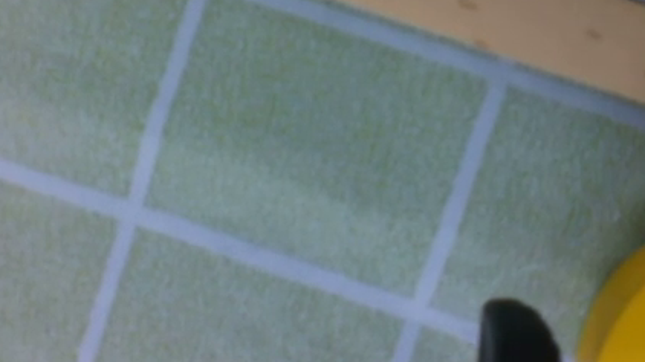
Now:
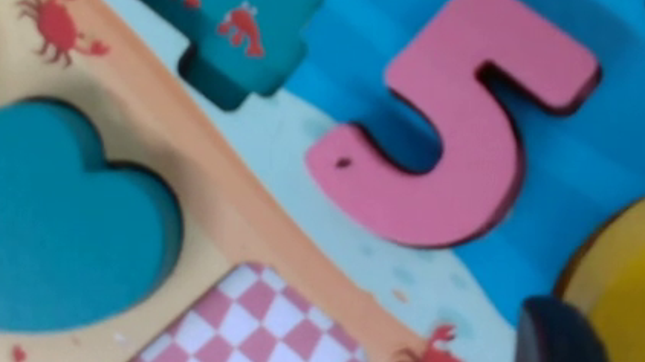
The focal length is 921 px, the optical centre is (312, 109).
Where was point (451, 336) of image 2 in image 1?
out of view
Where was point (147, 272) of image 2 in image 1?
out of view
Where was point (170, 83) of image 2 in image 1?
out of view
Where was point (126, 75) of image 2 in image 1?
out of view
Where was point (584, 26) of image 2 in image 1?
out of view
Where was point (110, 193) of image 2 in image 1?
out of view
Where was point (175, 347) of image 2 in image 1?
out of view
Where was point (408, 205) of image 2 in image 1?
out of view
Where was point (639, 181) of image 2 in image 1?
out of view
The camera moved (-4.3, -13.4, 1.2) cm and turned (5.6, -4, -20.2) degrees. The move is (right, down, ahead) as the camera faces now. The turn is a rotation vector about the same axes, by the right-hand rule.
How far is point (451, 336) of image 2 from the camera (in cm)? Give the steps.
Match in image 1: out of view, so can't triangulate
Depth by eye ≈ 13.1 cm
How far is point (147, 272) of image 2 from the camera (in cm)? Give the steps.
Match in image 1: out of view, so can't triangulate
Depth by eye ≈ 13.3 cm
